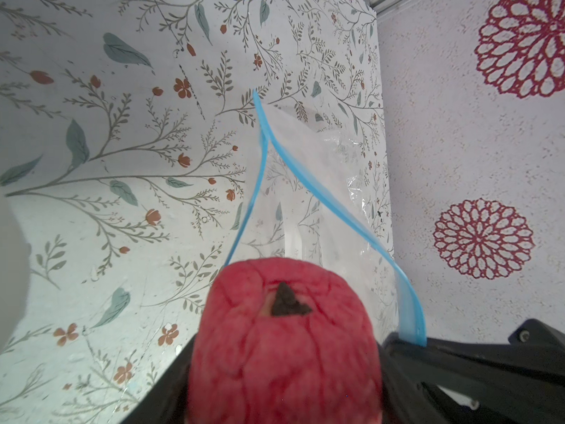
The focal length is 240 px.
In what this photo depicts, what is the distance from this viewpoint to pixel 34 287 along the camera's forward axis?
0.474ft

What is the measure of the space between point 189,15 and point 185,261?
0.21 metres

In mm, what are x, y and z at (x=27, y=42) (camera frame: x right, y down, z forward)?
(-156, -97, 142)

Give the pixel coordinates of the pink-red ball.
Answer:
(285,330)

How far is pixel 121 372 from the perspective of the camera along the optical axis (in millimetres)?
177

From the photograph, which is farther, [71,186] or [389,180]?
[389,180]

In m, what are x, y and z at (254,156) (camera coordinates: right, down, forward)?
(-0.032, -0.059, 0.272)

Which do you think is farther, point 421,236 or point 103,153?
point 421,236

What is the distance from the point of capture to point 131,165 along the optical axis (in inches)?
7.18

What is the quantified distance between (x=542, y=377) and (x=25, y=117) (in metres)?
0.29

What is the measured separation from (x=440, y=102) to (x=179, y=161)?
584 mm

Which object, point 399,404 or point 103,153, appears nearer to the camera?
point 399,404

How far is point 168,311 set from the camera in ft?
0.66

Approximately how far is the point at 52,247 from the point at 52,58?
11.4 cm

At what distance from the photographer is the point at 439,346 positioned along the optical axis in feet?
0.35

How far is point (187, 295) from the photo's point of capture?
0.700 ft

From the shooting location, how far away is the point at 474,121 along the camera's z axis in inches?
19.67

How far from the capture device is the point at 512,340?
13.8cm
